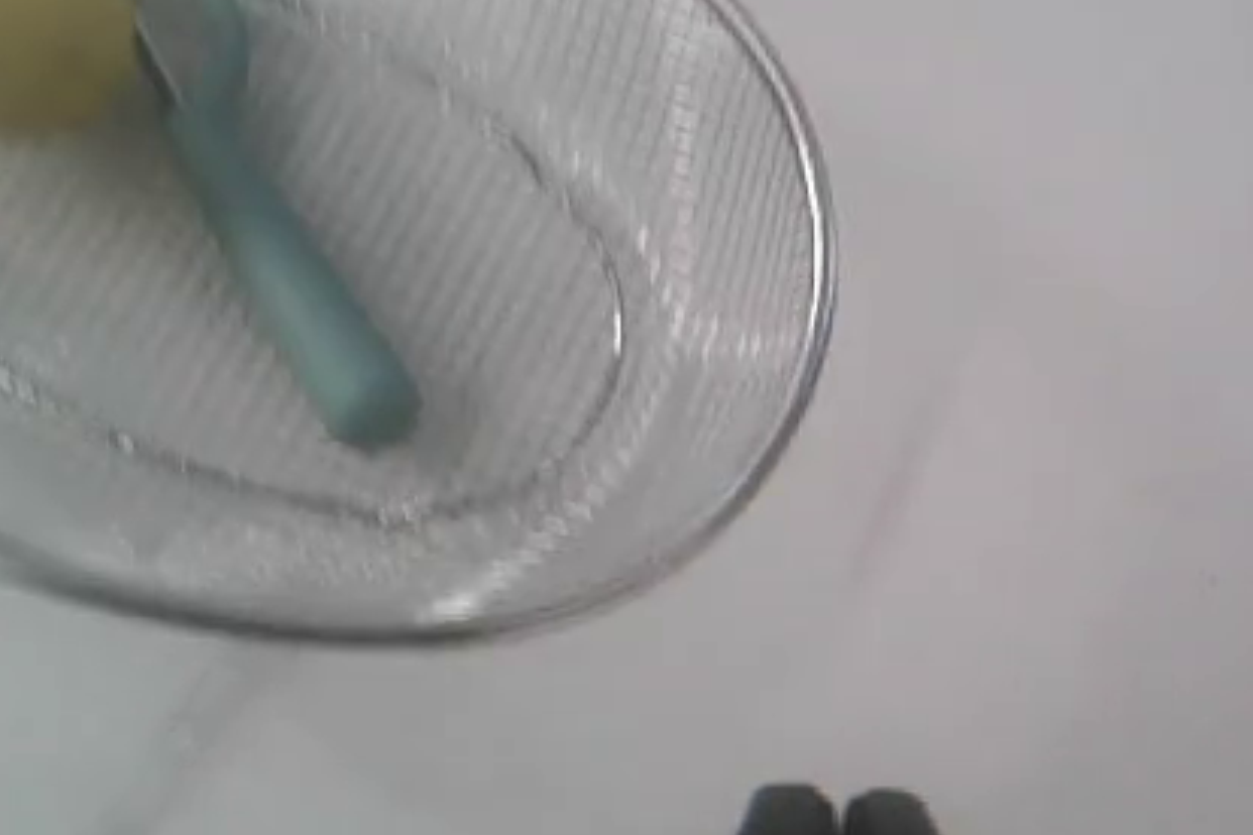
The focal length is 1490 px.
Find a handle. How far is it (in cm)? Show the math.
Location: (343, 364)
Opposite edges: (252, 298), (322, 251)
Apparent size = sqrt((322 - 252)^2 + (298 - 251)^2) = 84 px
True size: about 2.1 cm
Depth = focal length * true size / apparent size = 1490 * 2.1 / 84 = 37.2 cm
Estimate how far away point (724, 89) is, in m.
0.379
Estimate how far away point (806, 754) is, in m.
0.397
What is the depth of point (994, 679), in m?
0.414
